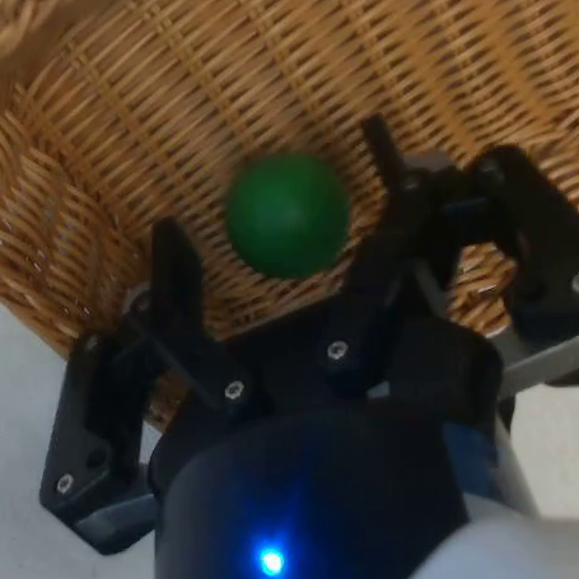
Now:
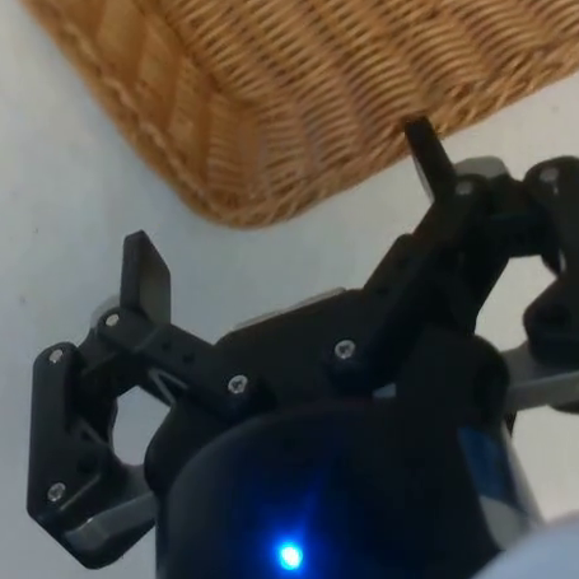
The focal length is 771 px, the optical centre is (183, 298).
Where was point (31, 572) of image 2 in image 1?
out of view
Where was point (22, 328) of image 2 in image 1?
out of view
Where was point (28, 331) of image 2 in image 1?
out of view
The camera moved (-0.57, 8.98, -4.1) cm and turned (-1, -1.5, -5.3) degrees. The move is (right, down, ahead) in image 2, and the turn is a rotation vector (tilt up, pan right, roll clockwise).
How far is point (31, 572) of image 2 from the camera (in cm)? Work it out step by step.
Match in image 1: out of view, so can't triangulate
Depth by eye ~ 61.8 cm
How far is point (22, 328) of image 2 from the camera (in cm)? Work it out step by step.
Match in image 1: out of view, so can't triangulate
Depth by eye ~ 46.7 cm
